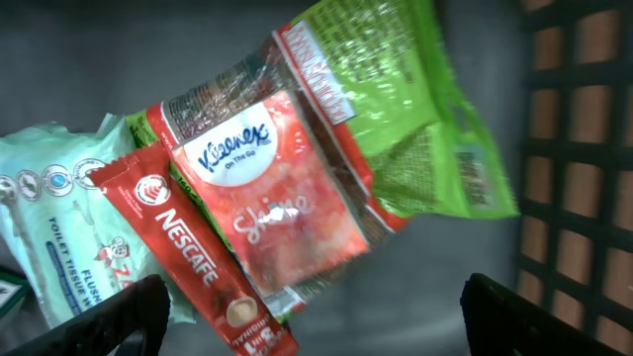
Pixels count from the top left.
In the wrist-mounted camera's picture, how far above or below the tool's aim does the green packet at (354, 55) appear?
[A] 5.8 centimeters down
[B] 5.8 centimeters up
[B] 5.8 centimeters up
Needed: the hand-frame displacement taking the fingertips to the red packet at (141, 191).
[A] 8.0 centimeters right; 0.2 centimeters up; 5.8 centimeters forward
[B] 8.0 centimeters left; 0.2 centimeters up; 5.8 centimeters forward
[B] 8.0 centimeters left; 0.2 centimeters up; 5.8 centimeters forward
Hey, is the teal packet at (80, 251) within 5.1 centimeters of your fingertips right now?
[A] Yes
[B] No
[B] No
The green packet at (354, 55) sits on which side of the fingers, left or right?
[A] right
[B] left
[A] right
Tell me the distance from the camera to the green packet at (354, 55).
[A] 26.4 centimeters
[B] 8.0 centimeters
[C] 14.6 centimeters
[D] 4.4 centimeters
[C] 14.6 centimeters
